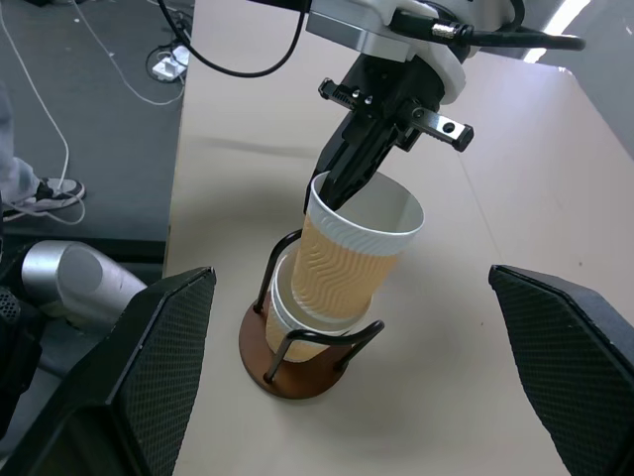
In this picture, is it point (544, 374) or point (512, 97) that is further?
point (512, 97)

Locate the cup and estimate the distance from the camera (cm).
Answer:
(285, 314), 26.2 cm

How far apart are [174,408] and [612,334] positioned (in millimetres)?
78

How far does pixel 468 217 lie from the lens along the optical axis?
495mm

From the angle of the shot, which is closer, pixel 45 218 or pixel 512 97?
pixel 512 97

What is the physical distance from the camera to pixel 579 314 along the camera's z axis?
71 mm

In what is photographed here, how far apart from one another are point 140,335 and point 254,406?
0.27m

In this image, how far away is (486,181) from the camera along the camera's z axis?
0.54m

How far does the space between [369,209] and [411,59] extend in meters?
0.10

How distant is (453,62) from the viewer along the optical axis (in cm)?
22.1

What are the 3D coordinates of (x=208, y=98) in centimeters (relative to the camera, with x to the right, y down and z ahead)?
(-13.2, -17.7, 49.5)

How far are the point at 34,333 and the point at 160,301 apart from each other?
45.0 cm

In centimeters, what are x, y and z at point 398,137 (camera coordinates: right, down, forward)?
(5.3, -6.1, 23.7)

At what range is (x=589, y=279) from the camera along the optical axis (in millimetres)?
478

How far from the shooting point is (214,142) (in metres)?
0.46

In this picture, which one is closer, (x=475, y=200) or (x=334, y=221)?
(x=334, y=221)

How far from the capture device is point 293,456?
0.30 m

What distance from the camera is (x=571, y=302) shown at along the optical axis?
73 mm
